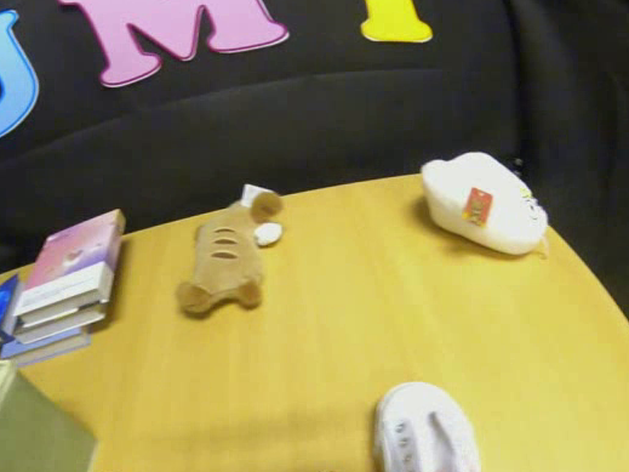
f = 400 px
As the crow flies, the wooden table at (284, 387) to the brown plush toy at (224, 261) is 21 cm.
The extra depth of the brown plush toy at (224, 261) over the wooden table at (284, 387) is 12 cm.
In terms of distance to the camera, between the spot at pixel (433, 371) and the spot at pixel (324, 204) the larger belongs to the spot at pixel (324, 204).
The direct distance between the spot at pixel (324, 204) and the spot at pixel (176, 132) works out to 32 cm.
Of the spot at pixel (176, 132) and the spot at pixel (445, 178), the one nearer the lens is the spot at pixel (445, 178).
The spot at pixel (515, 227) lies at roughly 48 cm from the camera.
